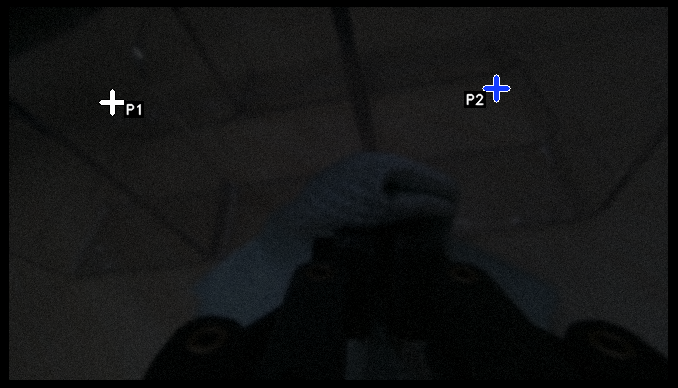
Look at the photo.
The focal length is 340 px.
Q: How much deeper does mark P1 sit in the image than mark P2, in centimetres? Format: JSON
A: {"estimate_cm": 8.1}
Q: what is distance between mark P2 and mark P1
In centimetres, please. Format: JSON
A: {"estimate_cm": 27.8}
